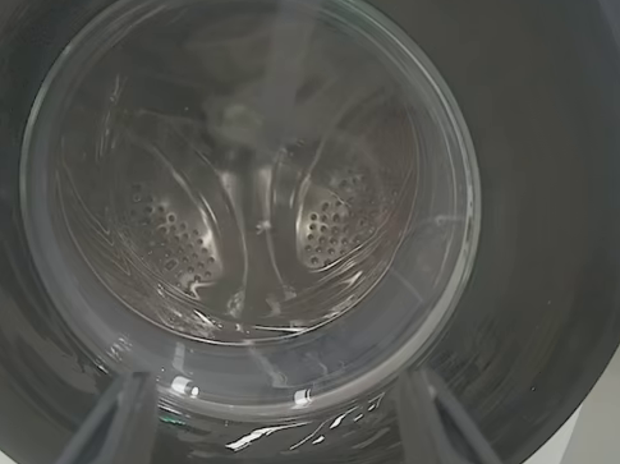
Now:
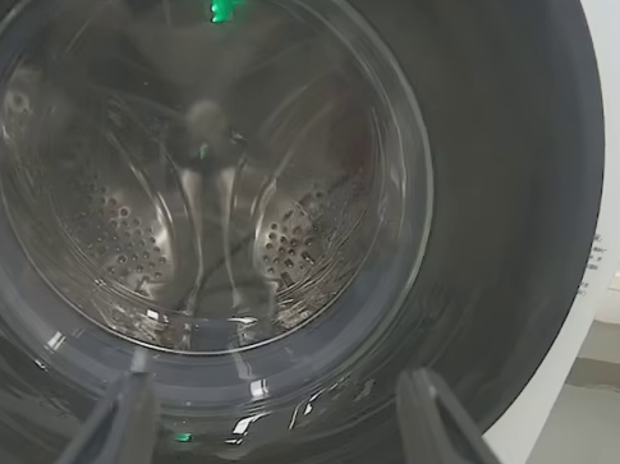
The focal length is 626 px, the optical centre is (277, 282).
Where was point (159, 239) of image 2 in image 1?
[205, 240]
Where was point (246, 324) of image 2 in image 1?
[294, 314]
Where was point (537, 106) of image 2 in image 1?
[551, 83]
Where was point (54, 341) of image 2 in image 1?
[116, 346]
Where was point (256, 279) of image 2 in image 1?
[301, 270]
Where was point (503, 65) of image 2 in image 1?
[514, 49]
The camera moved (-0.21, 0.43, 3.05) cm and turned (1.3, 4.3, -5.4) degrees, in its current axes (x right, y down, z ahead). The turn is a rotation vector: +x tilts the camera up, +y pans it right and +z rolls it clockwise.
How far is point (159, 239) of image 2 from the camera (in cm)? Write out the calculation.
In image 1: (205, 240)
Lens distortion: small
With the camera's turn undone = (205, 240) rotated by (-1.3, -4.3, 5.4) degrees = (161, 245)
Shift in y = 245 − 239 = 6 px, too small to triangulate
Depth ≈ 43.2 cm
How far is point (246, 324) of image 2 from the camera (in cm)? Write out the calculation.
In image 1: (294, 314)
Lens distortion: small
With the camera's turn undone = (294, 314) rotated by (-1.3, -4.3, 5.4) degrees = (243, 328)
Shift in y = 328 − 324 = 4 px, too small to triangulate
Depth ≈ 45.8 cm
